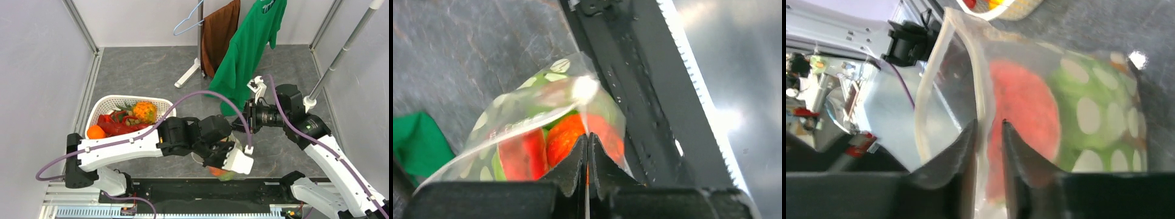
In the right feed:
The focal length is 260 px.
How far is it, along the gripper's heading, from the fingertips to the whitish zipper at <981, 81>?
In the gripper's forward direction, the gap from the tips to the whitish zipper at <981, 81> measures 24 mm.
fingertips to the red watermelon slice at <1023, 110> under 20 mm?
no
